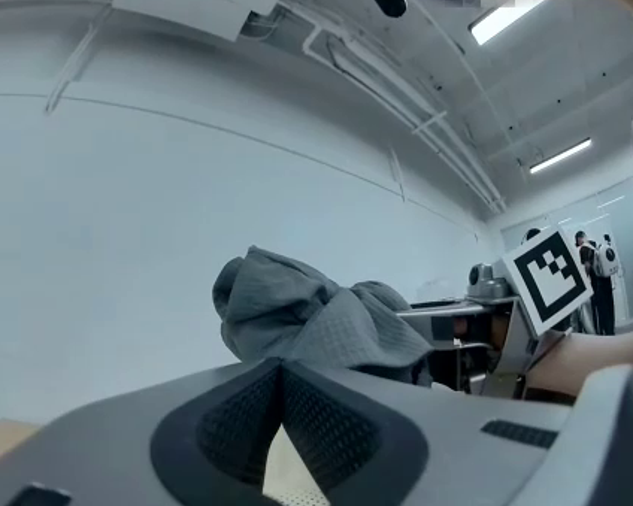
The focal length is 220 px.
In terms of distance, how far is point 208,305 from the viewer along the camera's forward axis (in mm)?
834

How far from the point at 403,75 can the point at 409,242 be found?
62.01 inches

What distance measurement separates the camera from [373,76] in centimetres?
155.9

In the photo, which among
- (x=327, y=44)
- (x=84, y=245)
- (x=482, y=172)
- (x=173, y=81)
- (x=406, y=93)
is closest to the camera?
(x=84, y=245)

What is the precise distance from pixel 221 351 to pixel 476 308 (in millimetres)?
894

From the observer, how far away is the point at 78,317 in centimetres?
51.5

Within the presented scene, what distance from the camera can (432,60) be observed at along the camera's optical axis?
2.223 m

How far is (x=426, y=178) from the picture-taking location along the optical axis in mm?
2824

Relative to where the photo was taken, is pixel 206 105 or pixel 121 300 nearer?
pixel 121 300

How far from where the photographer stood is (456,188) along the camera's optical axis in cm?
377.0

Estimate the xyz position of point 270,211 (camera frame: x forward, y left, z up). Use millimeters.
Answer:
(1156, 238, 222)

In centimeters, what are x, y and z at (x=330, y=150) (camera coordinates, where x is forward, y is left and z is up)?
(165.7, -12.3, 79.4)

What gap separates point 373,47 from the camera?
1.576 meters

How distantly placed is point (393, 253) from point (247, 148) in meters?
1.311

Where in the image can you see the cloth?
[306,314]

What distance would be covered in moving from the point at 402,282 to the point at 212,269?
1.414m

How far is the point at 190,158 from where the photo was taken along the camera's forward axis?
94.0 centimetres

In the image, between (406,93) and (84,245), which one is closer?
(84,245)
